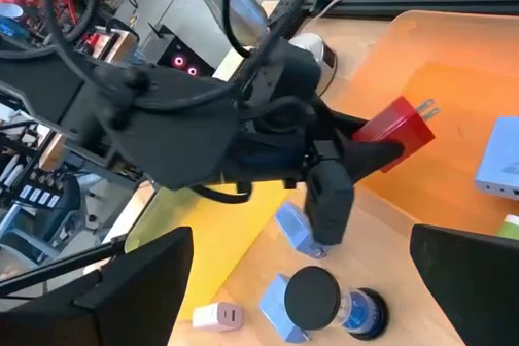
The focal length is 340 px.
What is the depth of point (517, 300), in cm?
6.7
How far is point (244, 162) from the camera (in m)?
0.249
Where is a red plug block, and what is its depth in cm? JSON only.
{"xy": [398, 124], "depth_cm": 27.8}
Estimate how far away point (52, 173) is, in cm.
183.7
